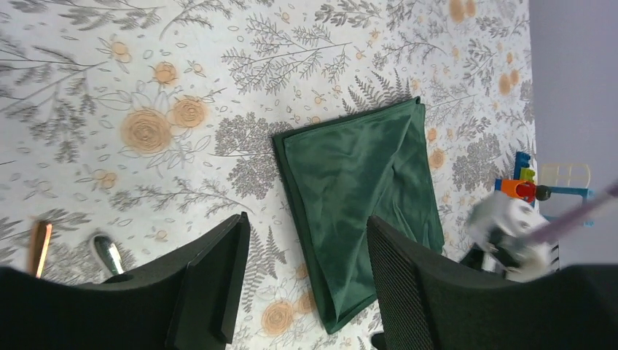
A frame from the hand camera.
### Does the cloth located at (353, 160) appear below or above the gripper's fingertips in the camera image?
above

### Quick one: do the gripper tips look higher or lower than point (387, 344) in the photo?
higher

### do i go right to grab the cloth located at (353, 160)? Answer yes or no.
yes

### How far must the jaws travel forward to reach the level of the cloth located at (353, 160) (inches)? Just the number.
7.4

